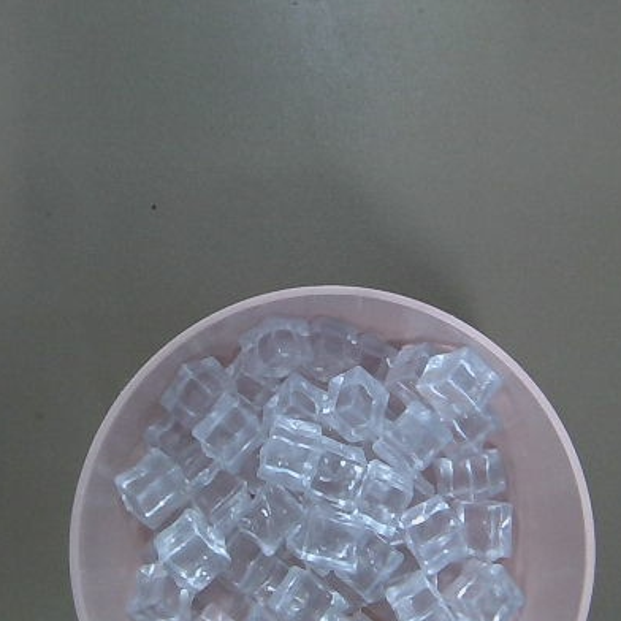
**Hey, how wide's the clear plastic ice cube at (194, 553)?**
2.5cm

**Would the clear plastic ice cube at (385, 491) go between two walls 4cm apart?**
Yep

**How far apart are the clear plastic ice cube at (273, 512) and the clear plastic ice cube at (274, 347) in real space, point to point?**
7.1cm

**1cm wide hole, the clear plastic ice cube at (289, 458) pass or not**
Nope

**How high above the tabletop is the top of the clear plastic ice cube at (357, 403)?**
6.0cm

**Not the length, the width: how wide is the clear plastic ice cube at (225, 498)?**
2.0cm

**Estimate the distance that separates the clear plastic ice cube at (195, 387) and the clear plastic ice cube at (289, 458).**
5.1cm

